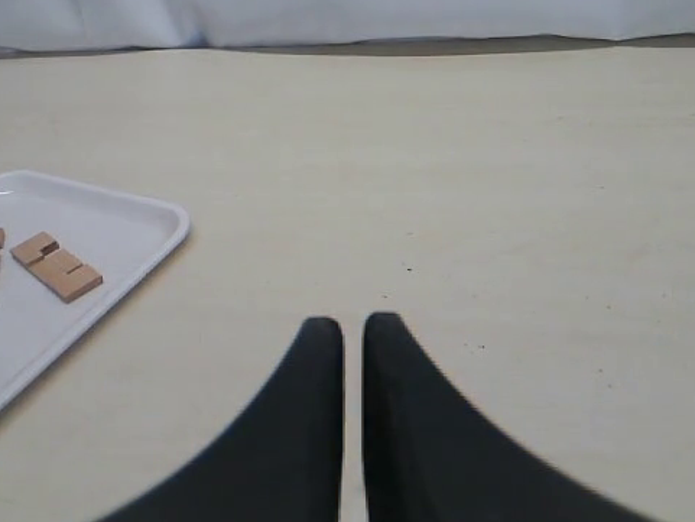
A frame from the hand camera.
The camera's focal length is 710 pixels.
Figure out whether the spot at <635, 298> or the spot at <373, 444> is nearer the camera. Reply in plain English. The spot at <373, 444> and the spot at <635, 298> differ in depth, and the closer of them is the spot at <373, 444>.
Compare the depth of the spot at <296, 101> and the spot at <614, 354>. Which is farther? Reply in plain English. When the spot at <296, 101> and the spot at <614, 354> are compared by camera distance, the farther is the spot at <296, 101>.
What is the Euclidean distance between the spot at <635, 298> and the spot at <373, 444>? Measure in centimetres. Reply in plain English. Going straight from the spot at <635, 298> to the spot at <373, 444> covers 32.6 centimeters.
Is the spot at <305, 391> more distant from the camera than 16 centimeters? No.
How far away does the spot at <383, 99> sit from the point where this was shot? Measure in centimetres. Reply in plain English. The depth of the spot at <383, 99> is 59.8 centimeters.
What's the camera's distance to the spot at <312, 57>? Measure in centimetres. Reply in plain English. From the look of it, the spot at <312, 57> is 68.1 centimeters from the camera.
